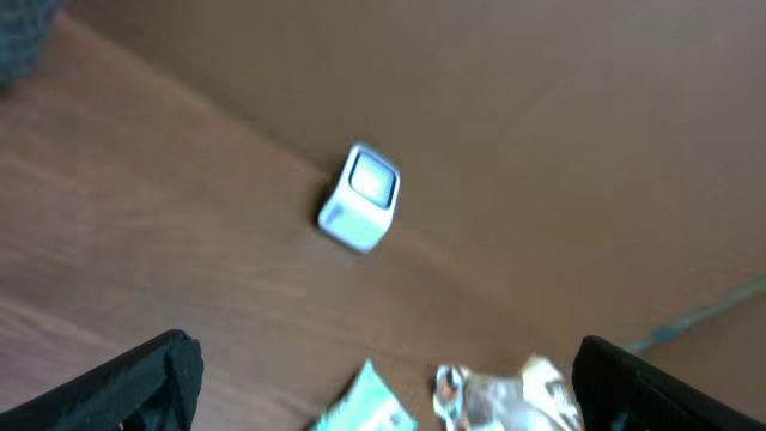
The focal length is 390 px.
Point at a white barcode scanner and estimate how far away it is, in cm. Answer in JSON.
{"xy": [357, 210], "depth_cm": 50.8}
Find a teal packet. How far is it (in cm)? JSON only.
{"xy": [368, 411], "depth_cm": 34.6}
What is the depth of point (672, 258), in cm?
76.2
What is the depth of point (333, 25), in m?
0.517
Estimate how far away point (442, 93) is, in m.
0.569
